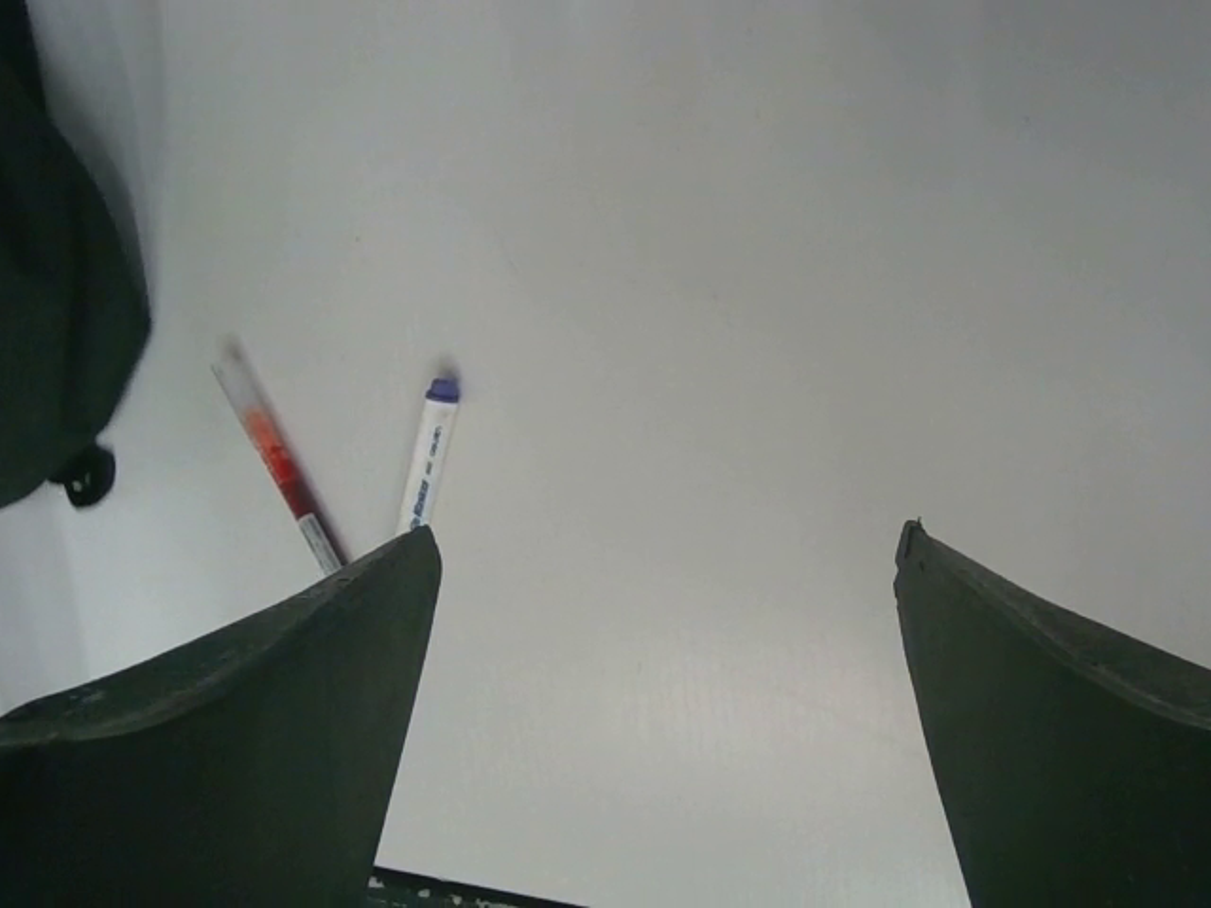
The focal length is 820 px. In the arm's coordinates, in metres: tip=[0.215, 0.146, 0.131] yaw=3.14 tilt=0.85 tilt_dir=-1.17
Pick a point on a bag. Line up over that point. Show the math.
Bag: at (6, 301)
Where the gripper would land: (828, 459)
Offset right in the image ≈ -0.343 m
Offset up in the image ≈ 0.056 m
Image right, in the arm's axes = (cos(yaw), sin(yaw)) = (cos(3.14), sin(3.14)) = (-1.000, 0.002)
Image up, in the arm's axes = (-sin(yaw), cos(yaw)) = (-0.002, -1.000)
Move = offset right · image right + offset up · image up = -0.343 · (-1.000, 0.002) + 0.056 · (-0.002, -1.000) = (0.343, -0.057) m
Goal = tip + move = (0.215, 0.146) + (0.343, -0.057) = (0.558, 0.089) m
Distance to move = √(0.343² + (-0.057)²) = 0.348 m
Already lined up (within 0.02 m)? 0.348 ≥ 0.02, so no
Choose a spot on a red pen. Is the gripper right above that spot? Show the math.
Red pen: at (239, 386)
Where the gripper would land: (828, 459)
Offset right in the image ≈ -0.274 m
Offset up in the image ≈ 0.019 m
Image right, in the arm's axes = (cos(yaw), sin(yaw)) = (cos(3.14), sin(3.14)) = (-1.000, 0.002)
Image up, in the arm's axes = (-sin(yaw), cos(yaw)) = (-0.002, -1.000)
Move = offset right · image right + offset up · image up = -0.274 · (-1.000, 0.002) + 0.019 · (-0.002, -1.000) = (0.274, -0.020) m
Goal = tip + move = (0.215, 0.146) + (0.274, -0.020) = (0.489, 0.126) m
Distance to move = √(0.274² + (-0.020)²) = 0.275 m
Lined up (within 0.02 m)? 0.275 ≥ 0.02, so no
